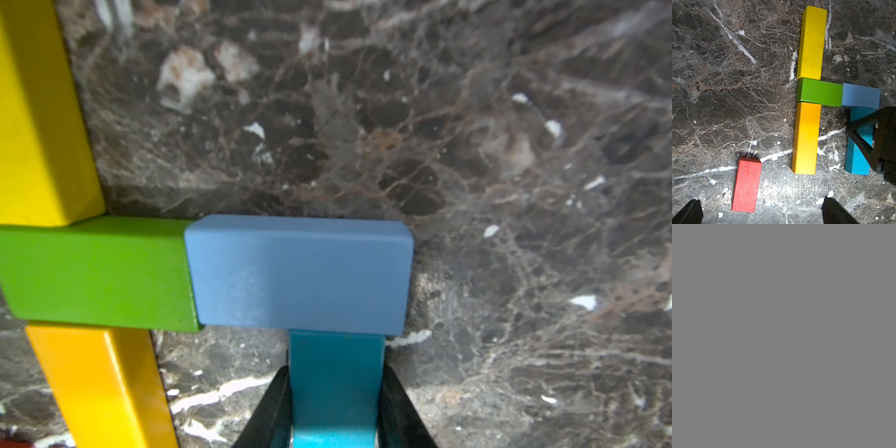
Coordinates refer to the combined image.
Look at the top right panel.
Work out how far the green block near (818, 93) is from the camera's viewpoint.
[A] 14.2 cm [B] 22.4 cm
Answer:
[B]
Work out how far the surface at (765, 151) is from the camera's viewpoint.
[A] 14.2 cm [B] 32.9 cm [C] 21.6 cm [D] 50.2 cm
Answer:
[C]
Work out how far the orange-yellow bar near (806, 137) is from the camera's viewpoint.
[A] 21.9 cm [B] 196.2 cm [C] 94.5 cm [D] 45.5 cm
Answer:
[A]
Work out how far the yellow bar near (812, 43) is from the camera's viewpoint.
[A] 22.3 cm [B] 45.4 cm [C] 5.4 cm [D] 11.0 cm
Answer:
[A]
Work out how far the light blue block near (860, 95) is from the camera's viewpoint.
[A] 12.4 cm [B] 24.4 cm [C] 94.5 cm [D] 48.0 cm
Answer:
[B]
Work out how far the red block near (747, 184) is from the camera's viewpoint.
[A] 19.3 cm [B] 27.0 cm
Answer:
[A]
